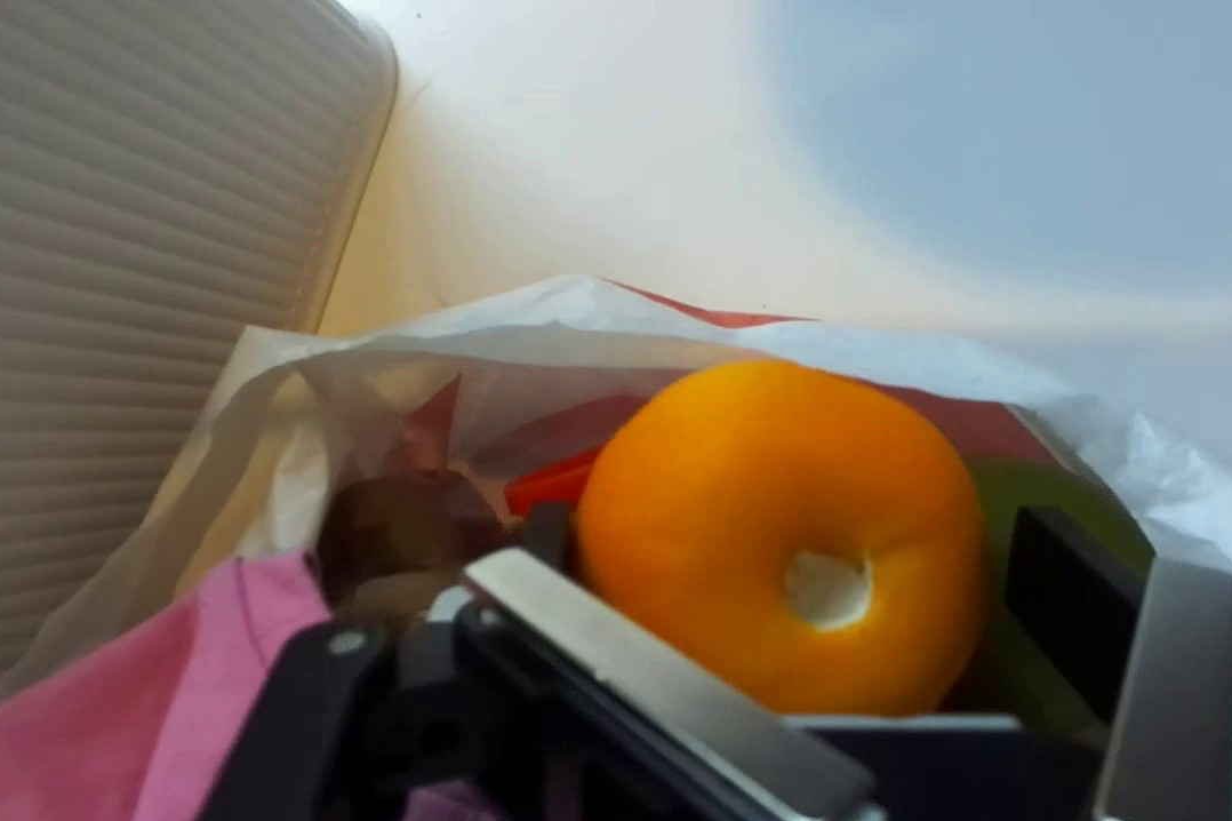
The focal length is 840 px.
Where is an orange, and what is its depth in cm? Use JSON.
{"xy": [748, 492], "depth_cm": 13.4}
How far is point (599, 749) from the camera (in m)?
0.09
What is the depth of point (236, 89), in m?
0.20
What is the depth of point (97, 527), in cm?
20.3
